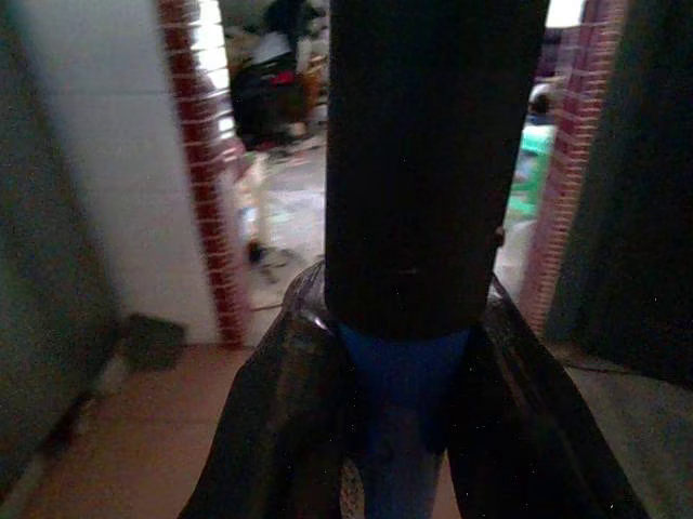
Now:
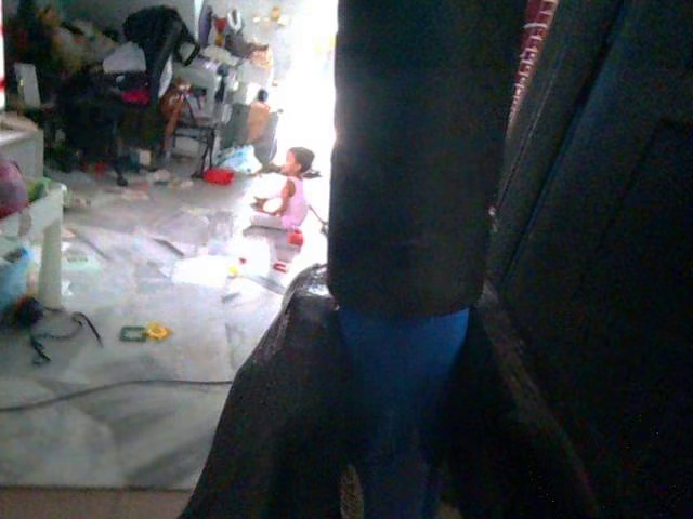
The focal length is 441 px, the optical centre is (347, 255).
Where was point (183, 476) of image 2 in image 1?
hidden
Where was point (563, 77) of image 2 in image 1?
out of view
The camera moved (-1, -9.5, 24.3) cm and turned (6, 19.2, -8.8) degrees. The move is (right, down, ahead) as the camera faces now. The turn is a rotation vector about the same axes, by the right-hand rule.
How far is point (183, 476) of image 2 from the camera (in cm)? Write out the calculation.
Same point in image 1: hidden, so can't triangulate
Estimated depth ≈ 85.6 cm
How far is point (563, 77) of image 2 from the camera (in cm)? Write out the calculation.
Same point in image 1: out of view, so can't triangulate
Estimated depth ≈ 67.0 cm
